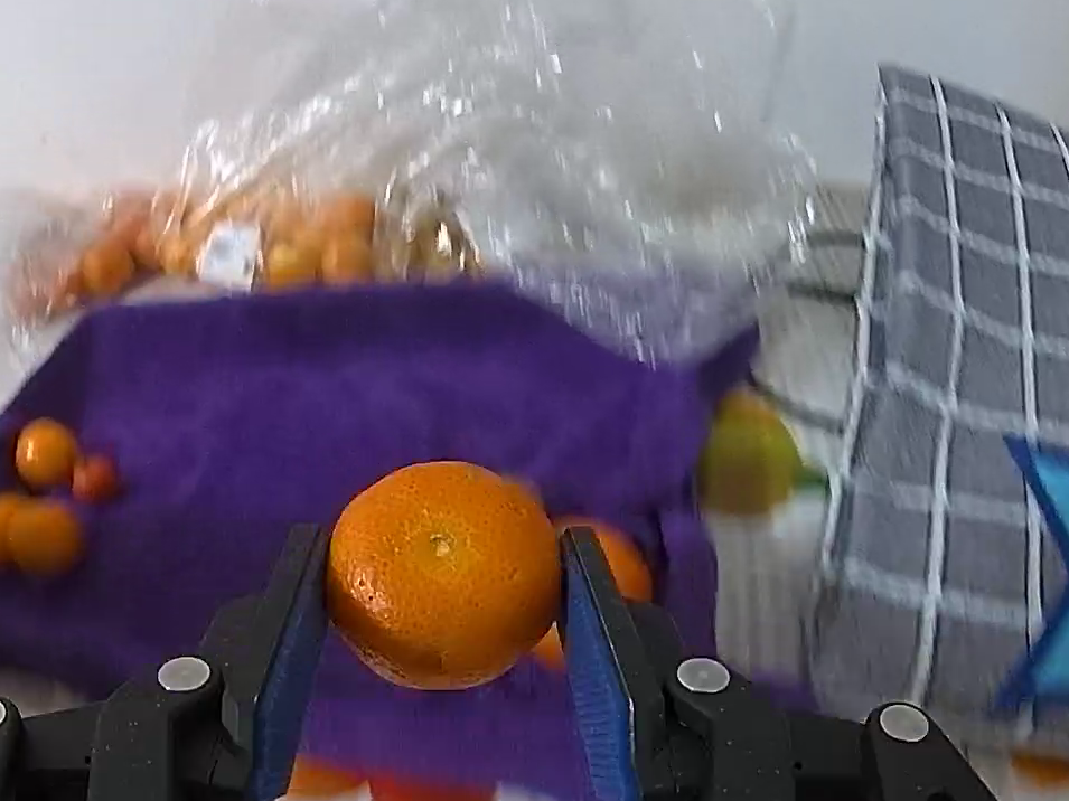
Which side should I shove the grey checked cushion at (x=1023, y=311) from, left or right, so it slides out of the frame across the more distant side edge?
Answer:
right
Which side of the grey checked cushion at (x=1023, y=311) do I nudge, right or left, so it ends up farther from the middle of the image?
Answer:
left
